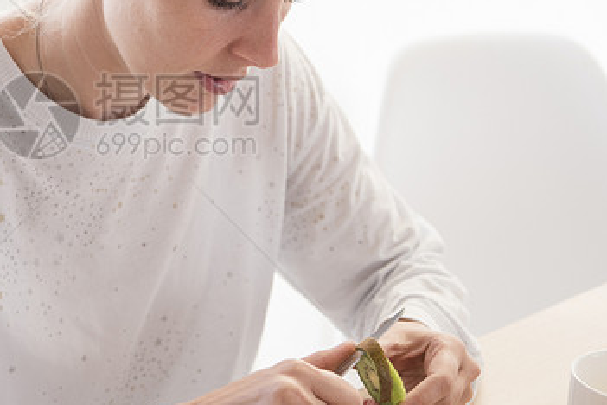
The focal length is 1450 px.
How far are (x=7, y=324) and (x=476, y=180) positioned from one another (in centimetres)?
76

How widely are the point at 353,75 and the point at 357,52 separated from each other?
0.04 m

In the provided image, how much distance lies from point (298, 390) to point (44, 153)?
1.15ft

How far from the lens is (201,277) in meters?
1.34

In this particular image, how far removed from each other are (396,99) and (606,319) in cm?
49

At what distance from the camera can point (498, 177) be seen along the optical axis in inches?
71.0

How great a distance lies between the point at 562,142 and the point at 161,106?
2.26ft

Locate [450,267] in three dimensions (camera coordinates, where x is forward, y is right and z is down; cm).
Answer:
(181, 18, 8)

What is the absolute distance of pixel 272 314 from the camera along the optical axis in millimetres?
2525

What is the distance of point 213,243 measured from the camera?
1339mm

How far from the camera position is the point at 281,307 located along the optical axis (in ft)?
8.21

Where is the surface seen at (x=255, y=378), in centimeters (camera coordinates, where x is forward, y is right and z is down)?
(99, -3, 12)

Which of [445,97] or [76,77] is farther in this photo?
[445,97]

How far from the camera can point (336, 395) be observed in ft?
3.24

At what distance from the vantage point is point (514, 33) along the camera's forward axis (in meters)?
1.79

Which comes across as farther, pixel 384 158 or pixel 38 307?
pixel 384 158

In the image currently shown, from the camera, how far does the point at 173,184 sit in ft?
4.24

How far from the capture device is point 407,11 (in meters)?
2.27

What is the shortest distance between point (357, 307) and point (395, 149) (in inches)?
16.3

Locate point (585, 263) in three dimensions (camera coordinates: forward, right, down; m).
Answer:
(1.82, 0.34, 0.07)

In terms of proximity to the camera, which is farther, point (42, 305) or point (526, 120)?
point (526, 120)
